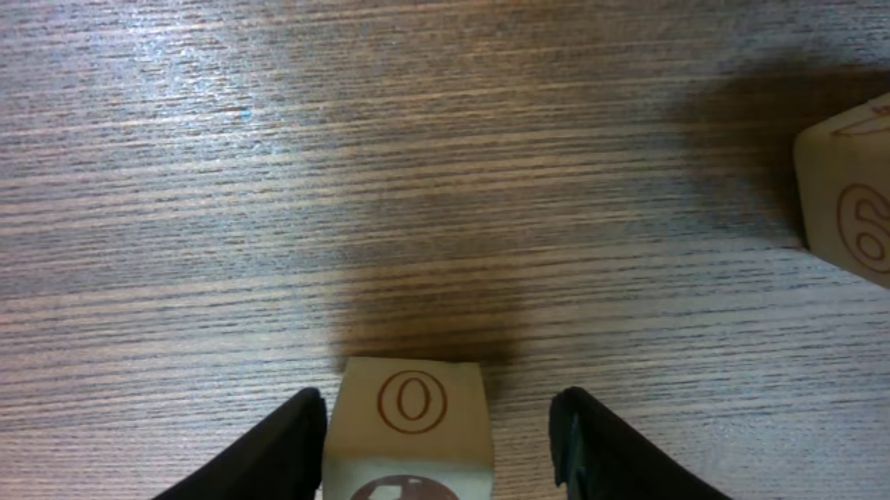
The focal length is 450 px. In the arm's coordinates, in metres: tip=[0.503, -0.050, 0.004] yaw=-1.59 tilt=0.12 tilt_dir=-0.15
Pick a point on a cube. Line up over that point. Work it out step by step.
Cube: pixel (409, 452)
Going straight down, the gripper lands at: (442, 410)
Gap right in the image ≈ -0.006 m
Gap up in the image ≈ 0.003 m
Image right, in the arm's axes = (cos(yaw), sin(yaw)) = (cos(-1.59), sin(-1.59)) = (-0.019, -1.000)
Image up, in the arm's axes = (-sin(yaw), cos(yaw)) = (1.000, -0.019)
Move = gap right × image right + gap up × image up = -0.006 × (-0.019, -1.000) + 0.003 × (1.000, -0.019) = (0.003, 0.006) m
New position = tip + move = (0.503, -0.050) + (0.003, 0.006) = (0.506, -0.044) m
Distance to move = √(0.003² + 0.006²) = 0.007 m
Lined up before moving (within 0.02 m)? 0.007 < 0.02, so yes
